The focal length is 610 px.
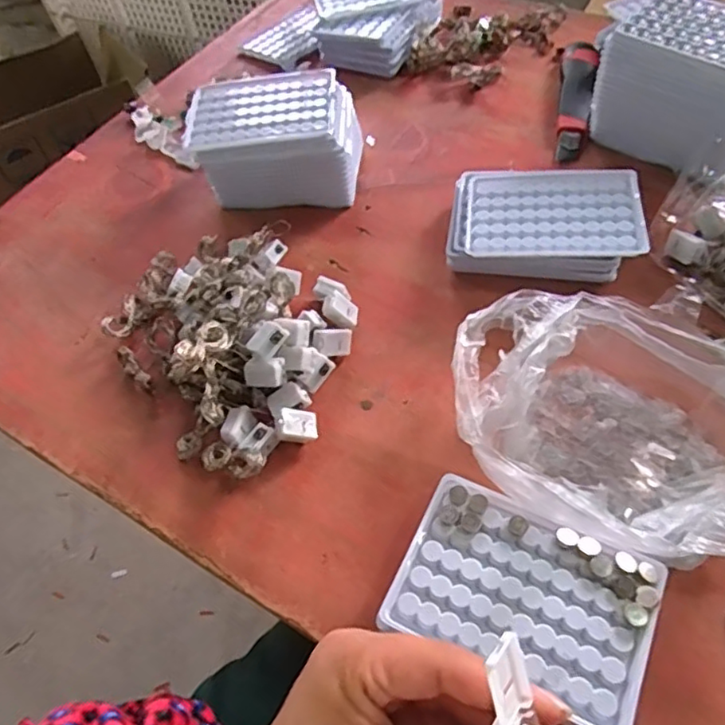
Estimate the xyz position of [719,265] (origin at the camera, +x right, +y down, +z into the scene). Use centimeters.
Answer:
(26.5, -7.2, 45.2)

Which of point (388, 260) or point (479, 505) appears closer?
point (479, 505)

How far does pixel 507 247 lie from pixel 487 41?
1.118 ft

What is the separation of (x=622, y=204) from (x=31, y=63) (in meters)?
1.32

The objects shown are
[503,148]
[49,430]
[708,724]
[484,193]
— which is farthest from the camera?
[503,148]

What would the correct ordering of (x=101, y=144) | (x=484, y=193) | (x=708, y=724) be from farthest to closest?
(x=101, y=144) > (x=484, y=193) > (x=708, y=724)

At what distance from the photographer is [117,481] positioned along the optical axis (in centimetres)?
41.7

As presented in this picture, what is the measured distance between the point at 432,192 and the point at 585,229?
153mm

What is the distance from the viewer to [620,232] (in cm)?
45.1

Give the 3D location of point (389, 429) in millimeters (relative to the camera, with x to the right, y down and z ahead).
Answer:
(19, 46, 423)

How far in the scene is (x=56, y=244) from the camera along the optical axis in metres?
0.56

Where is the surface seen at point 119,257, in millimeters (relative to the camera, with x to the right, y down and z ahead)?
(-220, -95, 552)

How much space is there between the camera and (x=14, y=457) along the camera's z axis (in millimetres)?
1029

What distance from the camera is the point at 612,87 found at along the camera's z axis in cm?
52.8

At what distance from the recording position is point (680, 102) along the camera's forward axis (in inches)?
19.41

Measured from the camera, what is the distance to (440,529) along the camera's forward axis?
352mm

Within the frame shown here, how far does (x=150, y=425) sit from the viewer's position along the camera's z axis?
0.44 metres

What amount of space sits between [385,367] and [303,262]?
0.421 feet

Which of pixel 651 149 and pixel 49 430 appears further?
pixel 651 149

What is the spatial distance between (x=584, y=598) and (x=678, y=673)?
0.06m

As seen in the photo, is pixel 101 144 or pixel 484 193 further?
pixel 101 144

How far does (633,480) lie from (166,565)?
751mm

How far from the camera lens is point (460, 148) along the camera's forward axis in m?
0.59
